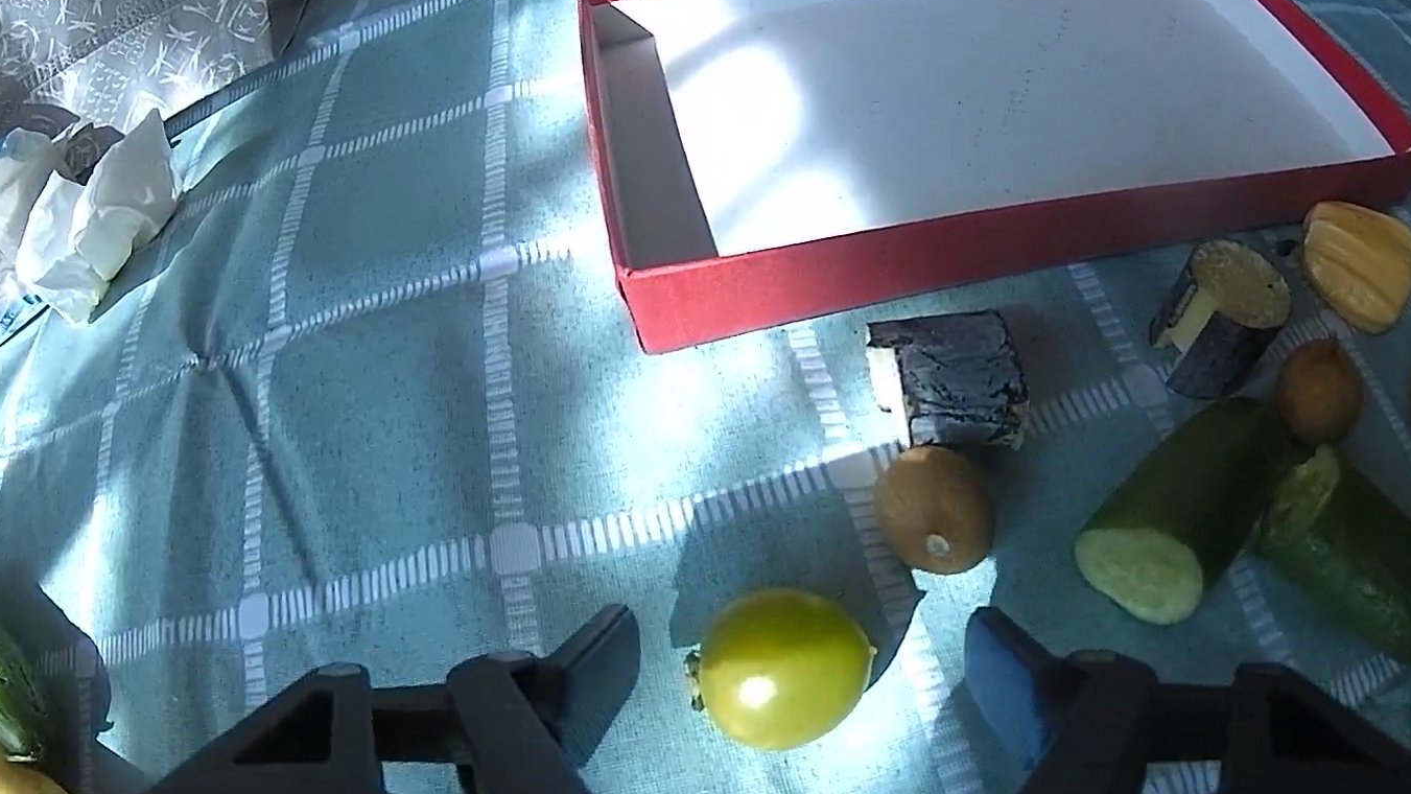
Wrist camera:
1. For a narrow frame that holds only half the photo, right or left, which half should go in so the brown round fruit @ (x=931, y=495) is excluded?
Left
2. If the goal is to get the brown round fruit @ (x=931, y=495) farther from the photo's vertical midline, should I tap its right or left side?
Left
